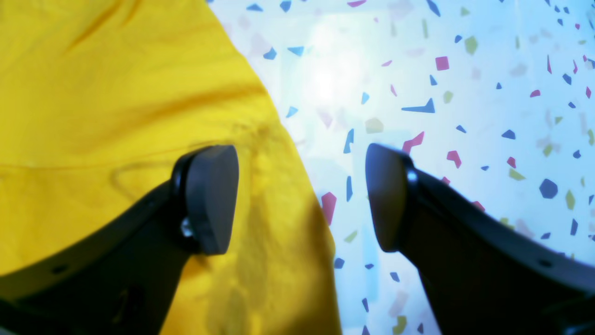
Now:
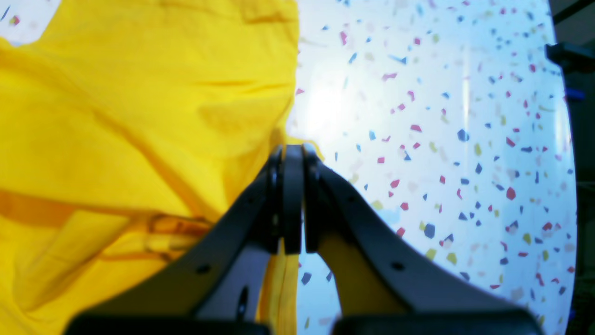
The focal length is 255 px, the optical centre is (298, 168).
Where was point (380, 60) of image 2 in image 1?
[396, 108]
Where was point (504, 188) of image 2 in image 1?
out of view
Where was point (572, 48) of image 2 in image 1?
out of view
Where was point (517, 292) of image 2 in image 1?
out of view
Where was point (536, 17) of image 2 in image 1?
out of view
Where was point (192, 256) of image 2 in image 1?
on the gripper
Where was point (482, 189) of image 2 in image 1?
[582, 239]
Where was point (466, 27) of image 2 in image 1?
out of view
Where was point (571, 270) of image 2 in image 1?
out of view
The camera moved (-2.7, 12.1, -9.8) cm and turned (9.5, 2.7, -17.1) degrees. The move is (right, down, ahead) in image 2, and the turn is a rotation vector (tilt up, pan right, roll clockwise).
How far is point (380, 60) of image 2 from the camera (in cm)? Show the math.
Same point in image 1: (396, 108)
Lens distortion: small
Without the rotation = (396, 108) rotated by (-9.5, -2.7, 17.1) degrees = (388, 180)
Parallax in y = 180 - 60 = 120 px
Pixels from centre = 180 - 168 = 12 px
Depth = (focal length * move down - pixels from centre * move ahead) / parallax = (255 * 12.1 - 12 * (-9.8)) / 120 = (3085.5 - (-117.6)) / 120 = 3203.1 / 120 = 26.7 cm
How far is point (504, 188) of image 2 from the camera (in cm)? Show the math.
Same point in image 1: out of view, so can't triangulate
Depth ~ 29.0 cm
